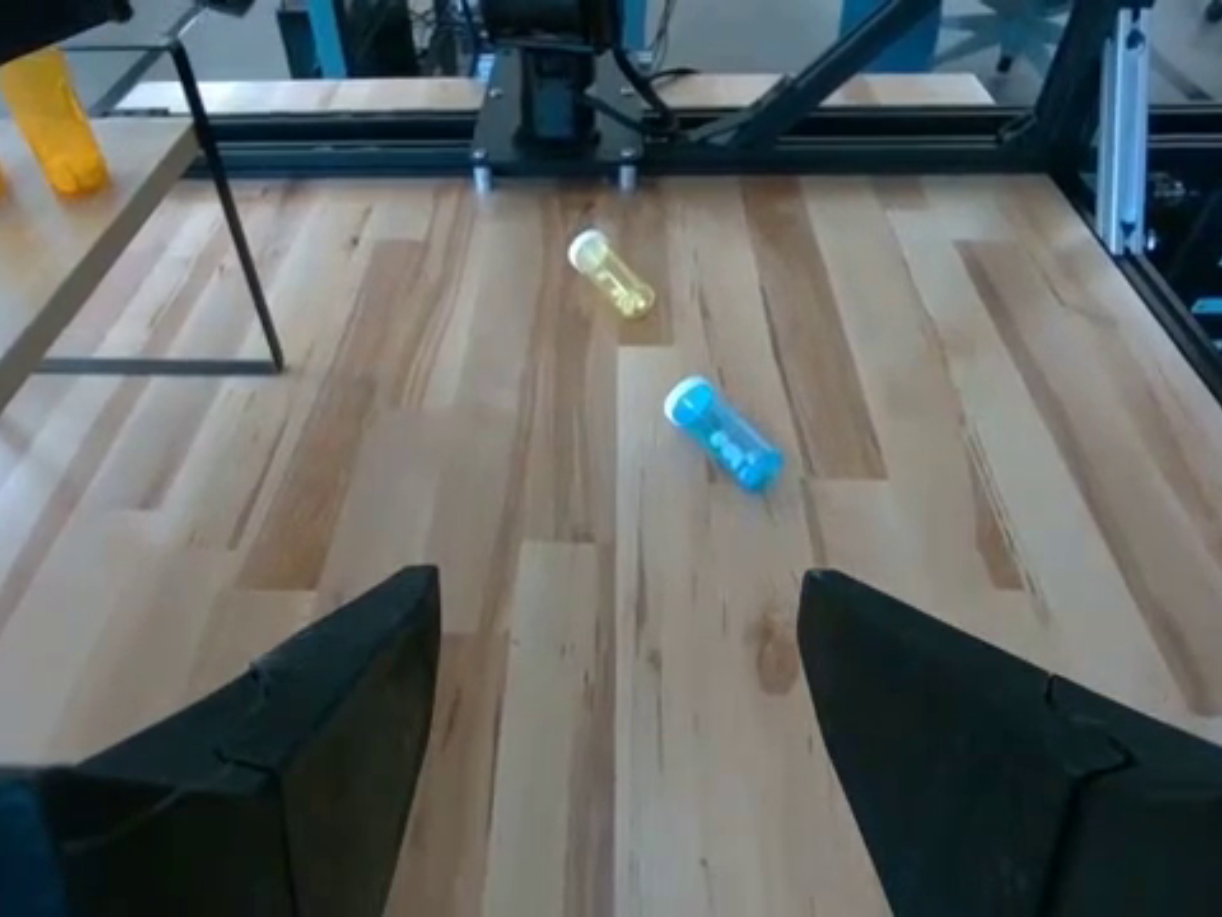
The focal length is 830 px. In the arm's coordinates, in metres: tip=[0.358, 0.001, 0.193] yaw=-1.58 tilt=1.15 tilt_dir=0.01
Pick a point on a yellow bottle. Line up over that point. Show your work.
Yellow bottle: at (612, 276)
Where the gripper would land: below the image
Gap right in the image ≈ 0.012 m
Gap up in the image ≈ 0.378 m
Image right, in the arm's axes = (cos(yaw), sin(yaw)) = (cos(-1.58), sin(-1.58)) = (-0.009, -1.000)
Image up, in the arm's axes = (-sin(yaw), cos(yaw)) = (1.000, -0.009)
Move = gap right · image right + gap up · image up = 0.012 · (-0.009, -1.000) + 0.378 · (1.000, -0.009) = (0.378, -0.015) m
Target = tip + move = (0.358, 0.001) + (0.378, -0.015) = (0.736, -0.014) m
Distance to move = √(0.378² + (-0.015)²) = 0.378 m
Lined up before the move (within 0.02 m)? 0.378 ≥ 0.02, so no
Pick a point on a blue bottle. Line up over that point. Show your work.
Blue bottle: at (726, 434)
Where the gripper would land: below the image
Gap right in the image ≈ 0.063 m
Gap up in the image ≈ 0.239 m
Image right, in the arm's axes = (cos(yaw), sin(yaw)) = (cos(-1.58), sin(-1.58)) = (-0.009, -1.000)
Image up, in the arm's axes = (-sin(yaw), cos(yaw)) = (1.000, -0.009)
Move = gap right · image right + gap up · image up = 0.063 · (-0.009, -1.000) + 0.239 · (1.000, -0.009) = (0.238, -0.065) m
Target = tip + move = (0.358, 0.001) + (0.238, -0.065) = (0.596, -0.064) m
Distance to move = √(0.238² + (-0.065)²) = 0.247 m
Lined up before the move (within 0.02 m)? 0.247 ≥ 0.02, so no
